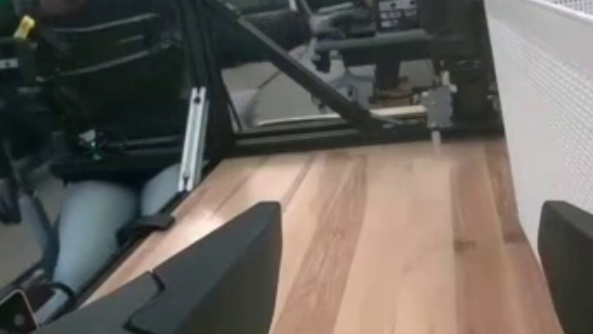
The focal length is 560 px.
Prompt: What depth does the camera see the point at column 344, row 284 at? Round it. Write numbers in words.
Response: eighteen inches

Prompt: What distance is there between the point at column 377, row 244 and the point at column 228, row 329? Round it. Write numbers in words.
Response: eighteen inches

Prompt: Measure how far the point at column 181, row 163 and the point at column 557, row 75 are from each other. Round it. Write numbers in words.
Response: twenty-five inches

Prompt: Work out how far the point at column 574, row 158 is from the point at column 344, row 284. Round it. Write numbers in words.
Response: ten inches

